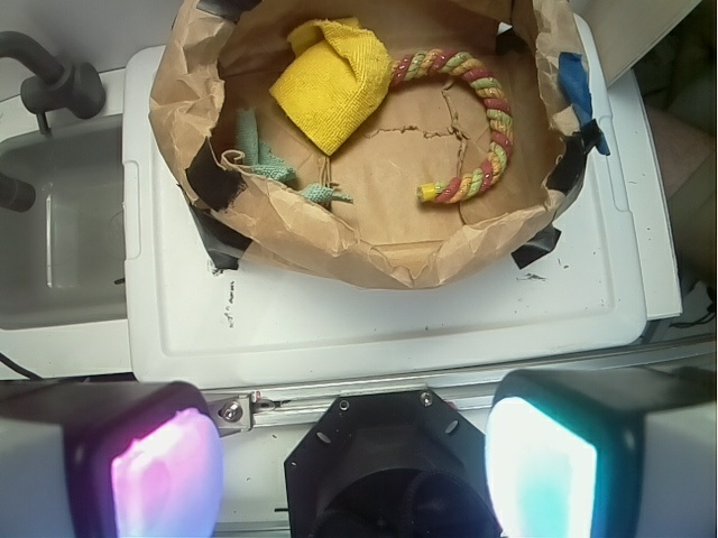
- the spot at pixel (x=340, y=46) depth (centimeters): 26.8
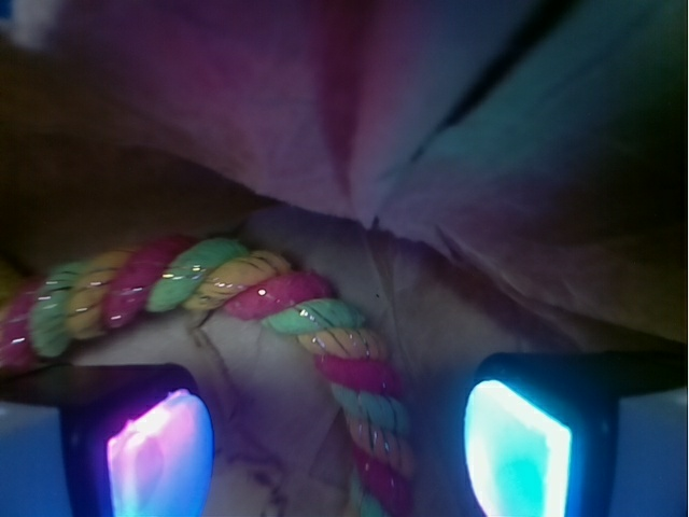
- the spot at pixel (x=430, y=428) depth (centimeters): 10.6
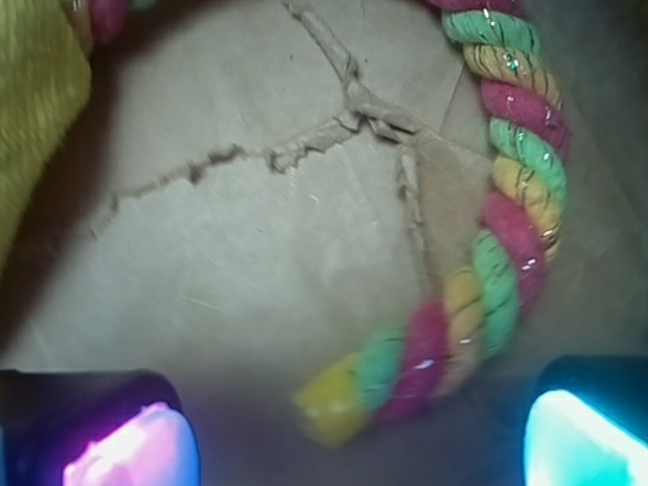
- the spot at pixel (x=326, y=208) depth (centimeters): 10.9
